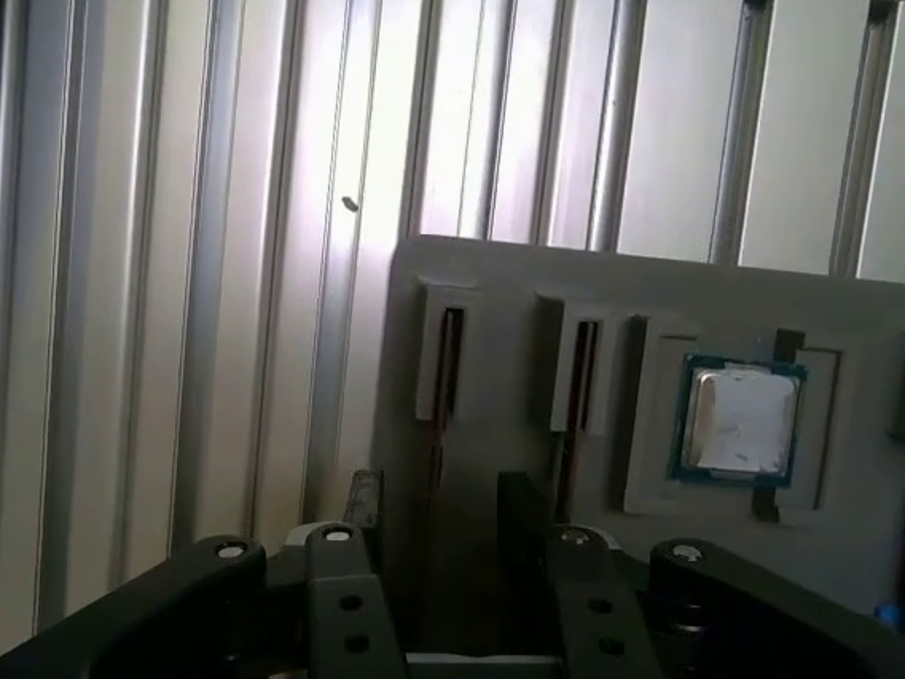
1. How much is the width of the processor chip?
1) 7 centimetres 2) 3 centimetres
2) 3 centimetres
2. What distance is the grey holder from the camera at?
1) 18 centimetres 2) 9 centimetres
1) 18 centimetres
3. I'd like the distance from the camera to the ram.
1) 6 centimetres 2) 4 centimetres 3) 17 centimetres 4) 10 centimetres
3) 17 centimetres
4. Please give distance of the processor chip seen at (743, 419) from the grey holder seen at (523, 273).
1) 8 centimetres 2) 34 centimetres 3) 16 centimetres 4) 4 centimetres
1) 8 centimetres
